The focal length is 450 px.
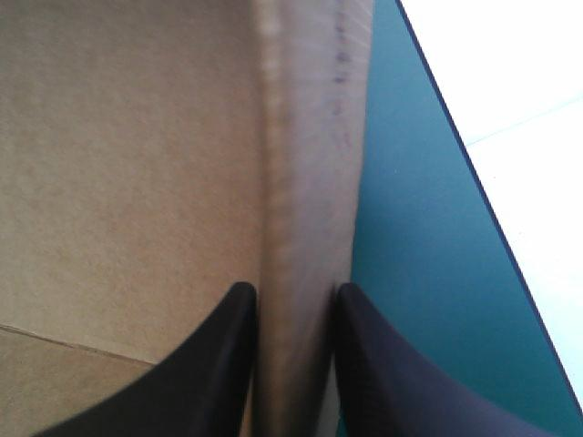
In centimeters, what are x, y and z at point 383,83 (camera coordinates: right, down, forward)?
(4.8, -5.9, 23.3)

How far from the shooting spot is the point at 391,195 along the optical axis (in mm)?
235

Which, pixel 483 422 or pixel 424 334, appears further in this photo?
pixel 424 334

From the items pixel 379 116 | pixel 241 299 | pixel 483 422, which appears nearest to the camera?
pixel 483 422

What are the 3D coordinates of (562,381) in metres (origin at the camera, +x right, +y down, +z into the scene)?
(0.141, 0.096, 0.235)

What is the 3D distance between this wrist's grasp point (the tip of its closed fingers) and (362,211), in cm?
12.3

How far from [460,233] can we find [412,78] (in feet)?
0.275

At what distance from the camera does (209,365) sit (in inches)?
3.11

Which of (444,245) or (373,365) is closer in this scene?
(373,365)

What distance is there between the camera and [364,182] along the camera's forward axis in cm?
23.6

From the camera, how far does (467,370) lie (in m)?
0.238

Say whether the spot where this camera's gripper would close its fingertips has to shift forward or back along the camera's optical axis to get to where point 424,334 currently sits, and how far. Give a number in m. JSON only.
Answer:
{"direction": "forward", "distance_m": 0.116}

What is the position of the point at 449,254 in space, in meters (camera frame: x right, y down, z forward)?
(0.083, 0.030, 0.235)

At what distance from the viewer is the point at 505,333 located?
0.235 meters

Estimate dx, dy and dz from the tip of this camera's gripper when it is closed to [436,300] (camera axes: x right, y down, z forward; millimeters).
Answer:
(75, 22, 115)

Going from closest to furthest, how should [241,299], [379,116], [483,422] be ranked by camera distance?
[483,422] < [241,299] < [379,116]

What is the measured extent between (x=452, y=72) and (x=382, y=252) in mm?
107

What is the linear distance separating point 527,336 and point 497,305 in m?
0.022

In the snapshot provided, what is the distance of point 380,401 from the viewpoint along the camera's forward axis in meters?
0.071

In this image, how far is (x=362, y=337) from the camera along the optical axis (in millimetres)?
91

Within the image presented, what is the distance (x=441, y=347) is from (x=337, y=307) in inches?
5.97

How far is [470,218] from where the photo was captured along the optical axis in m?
0.233

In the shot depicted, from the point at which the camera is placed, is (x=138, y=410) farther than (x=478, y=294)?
No

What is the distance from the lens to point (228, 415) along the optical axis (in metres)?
0.081

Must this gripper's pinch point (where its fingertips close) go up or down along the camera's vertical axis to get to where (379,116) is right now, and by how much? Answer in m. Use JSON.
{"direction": "up", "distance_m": 0.074}

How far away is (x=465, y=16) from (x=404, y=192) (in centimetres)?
10.6
